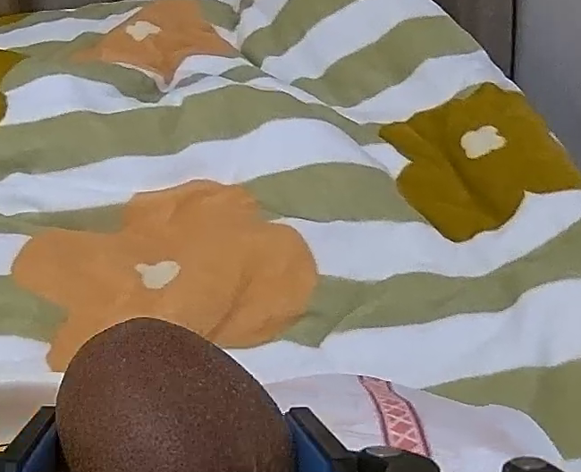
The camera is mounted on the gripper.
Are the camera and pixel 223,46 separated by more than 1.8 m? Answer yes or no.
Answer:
No.
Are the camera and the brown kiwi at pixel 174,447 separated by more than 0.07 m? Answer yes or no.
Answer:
Yes.
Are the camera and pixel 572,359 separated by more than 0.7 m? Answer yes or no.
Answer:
No.
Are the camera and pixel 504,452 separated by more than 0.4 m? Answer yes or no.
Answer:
No.
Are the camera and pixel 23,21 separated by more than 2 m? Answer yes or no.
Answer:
No.
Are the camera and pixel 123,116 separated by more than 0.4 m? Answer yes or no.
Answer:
Yes.
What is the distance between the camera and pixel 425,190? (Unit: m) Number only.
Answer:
0.673
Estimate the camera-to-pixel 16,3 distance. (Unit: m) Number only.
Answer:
1.124
